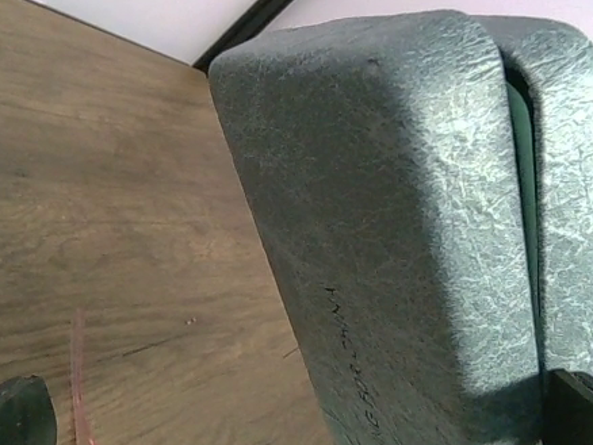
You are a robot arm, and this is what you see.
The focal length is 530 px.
Judging by the wrist camera, the tool tip reaches alignment with the grey case seen at (370, 133) by moving up.
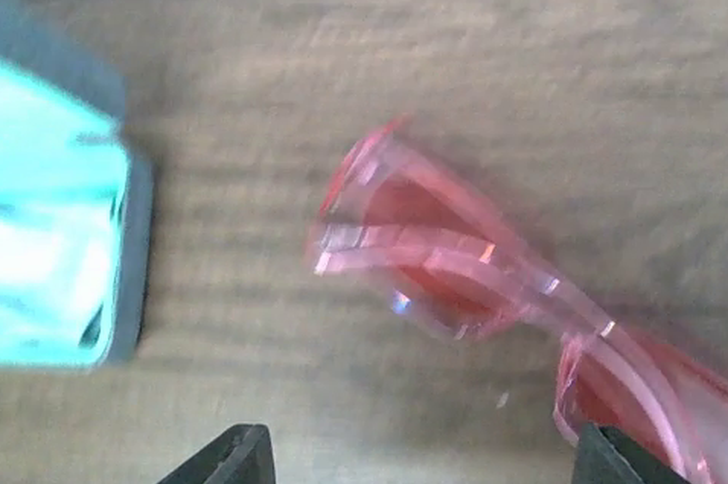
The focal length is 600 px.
Judging by the wrist camera, the tool tip reaches alignment with the case seen at (26, 125) by moving up.
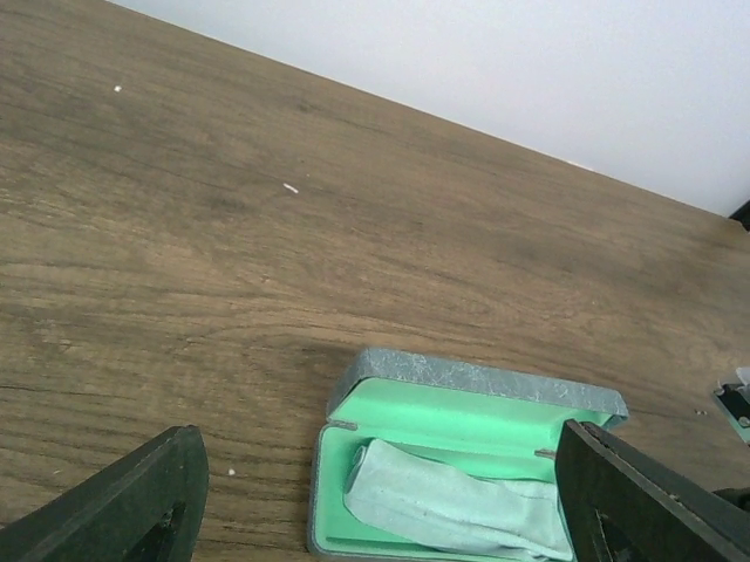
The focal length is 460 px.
Judging by the wrist camera, the tool tip reaches alignment with the cloth seen at (404, 494) by moving down.
